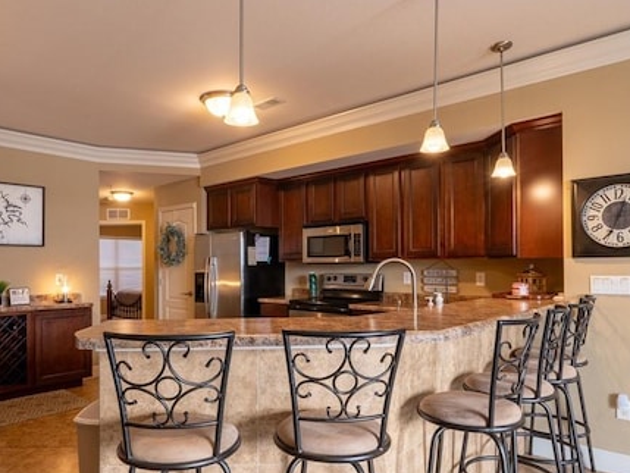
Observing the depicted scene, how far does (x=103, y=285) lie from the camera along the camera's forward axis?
35.4 ft

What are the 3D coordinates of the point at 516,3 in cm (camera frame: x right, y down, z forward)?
(104, -121, 256)

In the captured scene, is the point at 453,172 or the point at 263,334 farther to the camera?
the point at 453,172

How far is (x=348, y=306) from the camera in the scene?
423cm

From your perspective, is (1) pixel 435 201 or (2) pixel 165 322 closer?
(2) pixel 165 322

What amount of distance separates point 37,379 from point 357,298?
323 centimetres

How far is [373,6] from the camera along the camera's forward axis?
8.30 feet

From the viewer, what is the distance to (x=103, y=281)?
1078cm

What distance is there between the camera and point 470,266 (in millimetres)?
4149

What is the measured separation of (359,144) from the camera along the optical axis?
13.6 ft

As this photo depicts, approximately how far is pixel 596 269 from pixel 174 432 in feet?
8.81

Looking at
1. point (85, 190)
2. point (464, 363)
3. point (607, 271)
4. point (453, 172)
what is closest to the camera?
point (464, 363)

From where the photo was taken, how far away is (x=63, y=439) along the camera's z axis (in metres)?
3.14

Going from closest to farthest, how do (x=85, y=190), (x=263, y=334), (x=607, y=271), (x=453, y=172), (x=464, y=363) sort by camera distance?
1. (x=263, y=334)
2. (x=464, y=363)
3. (x=607, y=271)
4. (x=453, y=172)
5. (x=85, y=190)

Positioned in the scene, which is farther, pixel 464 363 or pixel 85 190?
pixel 85 190

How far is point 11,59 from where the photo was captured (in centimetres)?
293

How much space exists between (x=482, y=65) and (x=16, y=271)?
4.63 metres

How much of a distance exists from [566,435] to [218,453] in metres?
2.28

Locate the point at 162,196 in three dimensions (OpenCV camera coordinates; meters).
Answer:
(-2.08, -0.54, 6.09)

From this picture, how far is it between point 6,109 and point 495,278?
14.6 ft

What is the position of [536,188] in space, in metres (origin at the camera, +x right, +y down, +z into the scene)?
(1.49, -0.31, 3.27)

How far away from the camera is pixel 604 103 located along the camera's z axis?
9.82ft

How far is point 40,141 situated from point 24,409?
8.89 feet
